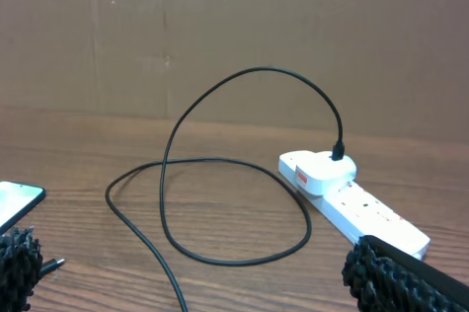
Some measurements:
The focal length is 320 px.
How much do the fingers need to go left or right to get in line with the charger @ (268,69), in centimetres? 8.5 cm to the right.
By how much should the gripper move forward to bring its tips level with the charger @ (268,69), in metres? 0.338 m.
